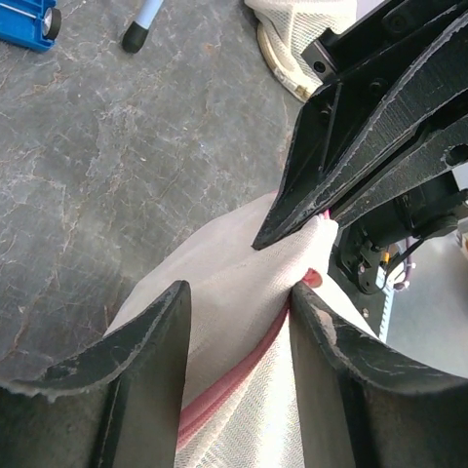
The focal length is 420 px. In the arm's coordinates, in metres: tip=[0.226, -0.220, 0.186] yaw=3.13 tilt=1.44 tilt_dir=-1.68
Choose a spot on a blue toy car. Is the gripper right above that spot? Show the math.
Blue toy car: pixel (22, 21)
Spot straight below the gripper: (238, 287)
Error right in the image ≈ -0.097 m
Error up in the image ≈ 0.251 m
Image right, in the arm's axes = (cos(yaw), sin(yaw)) = (cos(3.13), sin(3.13)) = (-1.000, 0.012)
Image up, in the arm's axes = (-sin(yaw), cos(yaw)) = (-0.012, -1.000)
Move = error right · image right + error up · image up = -0.097 · (-1.000, 0.012) + 0.251 · (-0.012, -1.000) = (0.094, -0.252) m
Goal = tip + move = (0.226, -0.220) + (0.094, -0.252) = (0.320, -0.472) m
Distance to move = √(0.094² + (-0.252)²) = 0.269 m
Lined up (within 0.02 m)? 0.269 ≥ 0.02, so no
